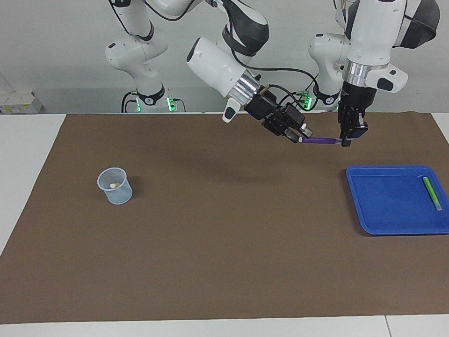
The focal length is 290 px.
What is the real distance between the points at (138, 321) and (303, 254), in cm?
50.7
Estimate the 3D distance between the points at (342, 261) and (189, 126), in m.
0.767
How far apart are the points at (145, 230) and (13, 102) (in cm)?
160.2
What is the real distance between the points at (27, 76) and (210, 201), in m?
1.588
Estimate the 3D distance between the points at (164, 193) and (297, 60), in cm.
123.1
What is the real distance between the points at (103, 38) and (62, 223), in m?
1.136
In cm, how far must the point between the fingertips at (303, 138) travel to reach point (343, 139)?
10.1
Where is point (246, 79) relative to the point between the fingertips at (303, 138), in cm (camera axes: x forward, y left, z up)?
-8.2, 15.1, 12.7
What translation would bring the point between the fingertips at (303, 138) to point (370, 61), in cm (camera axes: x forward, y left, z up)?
-17.5, -9.6, 13.5
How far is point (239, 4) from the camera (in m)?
0.666
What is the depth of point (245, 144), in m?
1.143
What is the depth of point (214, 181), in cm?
104.2
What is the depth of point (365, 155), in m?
1.114
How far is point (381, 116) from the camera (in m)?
1.245
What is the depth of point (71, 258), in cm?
87.0
